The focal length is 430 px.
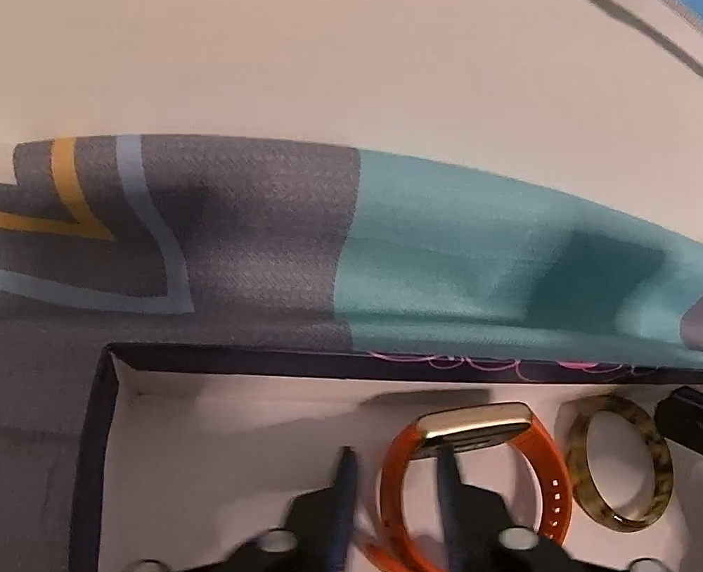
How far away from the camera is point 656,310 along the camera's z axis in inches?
9.10

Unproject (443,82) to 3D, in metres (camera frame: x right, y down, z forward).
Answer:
(0.033, -0.078, 0.149)

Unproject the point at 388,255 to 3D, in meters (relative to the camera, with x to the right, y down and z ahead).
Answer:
(0.016, -0.013, 0.185)

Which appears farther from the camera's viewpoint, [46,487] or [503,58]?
[503,58]

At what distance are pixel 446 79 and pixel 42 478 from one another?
0.645 ft

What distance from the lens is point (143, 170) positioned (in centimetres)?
14.4

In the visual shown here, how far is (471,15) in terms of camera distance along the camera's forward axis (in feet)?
0.418

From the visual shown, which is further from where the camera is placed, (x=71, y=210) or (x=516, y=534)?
(x=71, y=210)

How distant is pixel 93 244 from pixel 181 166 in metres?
0.054

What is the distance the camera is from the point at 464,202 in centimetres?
17.4

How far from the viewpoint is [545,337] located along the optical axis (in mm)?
204

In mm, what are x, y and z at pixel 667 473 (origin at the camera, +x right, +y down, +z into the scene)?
(141, 80, 141)

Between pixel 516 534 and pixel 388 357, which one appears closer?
pixel 516 534

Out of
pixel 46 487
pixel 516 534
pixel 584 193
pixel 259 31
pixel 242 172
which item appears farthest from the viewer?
pixel 584 193

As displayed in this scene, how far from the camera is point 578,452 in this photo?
141mm

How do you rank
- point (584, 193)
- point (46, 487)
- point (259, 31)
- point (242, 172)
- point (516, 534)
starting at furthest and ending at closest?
point (584, 193) > point (242, 172) > point (259, 31) > point (46, 487) > point (516, 534)

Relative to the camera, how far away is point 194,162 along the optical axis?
0.488ft

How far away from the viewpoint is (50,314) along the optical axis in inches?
6.08

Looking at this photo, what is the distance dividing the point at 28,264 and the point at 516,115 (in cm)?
22.1

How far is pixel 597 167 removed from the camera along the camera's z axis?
0.179 meters

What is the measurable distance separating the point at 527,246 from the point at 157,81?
172 mm

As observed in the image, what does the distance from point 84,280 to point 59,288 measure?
0.043 feet

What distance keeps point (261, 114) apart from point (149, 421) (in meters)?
0.115
